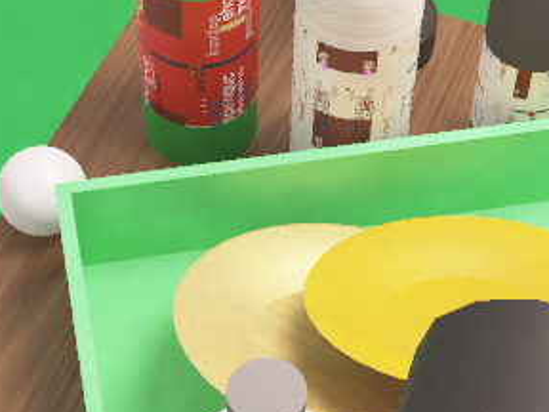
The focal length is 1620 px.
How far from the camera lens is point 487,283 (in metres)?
0.966

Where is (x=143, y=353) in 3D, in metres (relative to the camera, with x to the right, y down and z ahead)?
(-0.079, 0.089, 0.977)

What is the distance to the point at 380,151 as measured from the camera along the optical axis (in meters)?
0.988

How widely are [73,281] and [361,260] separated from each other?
17.2cm

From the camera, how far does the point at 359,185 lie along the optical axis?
1.009m

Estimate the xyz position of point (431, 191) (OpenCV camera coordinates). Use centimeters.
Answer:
(10.0, -0.9, 102.8)

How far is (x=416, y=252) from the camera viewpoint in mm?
981

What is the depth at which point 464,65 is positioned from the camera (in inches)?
44.91

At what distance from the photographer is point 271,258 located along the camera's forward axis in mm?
979

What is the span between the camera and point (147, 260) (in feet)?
3.353

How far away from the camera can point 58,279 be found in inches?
39.96
